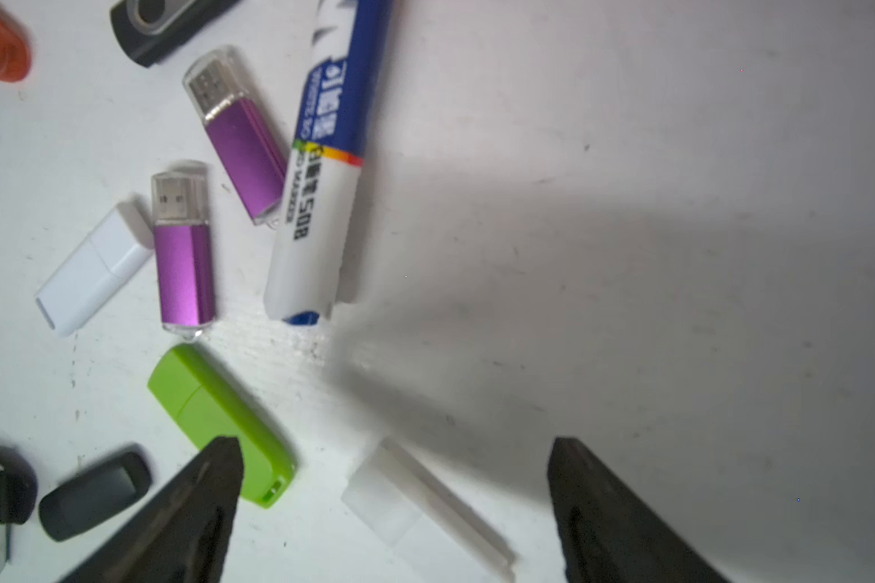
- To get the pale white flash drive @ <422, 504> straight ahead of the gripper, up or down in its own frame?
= down
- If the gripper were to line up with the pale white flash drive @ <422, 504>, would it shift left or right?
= right
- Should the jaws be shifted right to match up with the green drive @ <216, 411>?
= nope
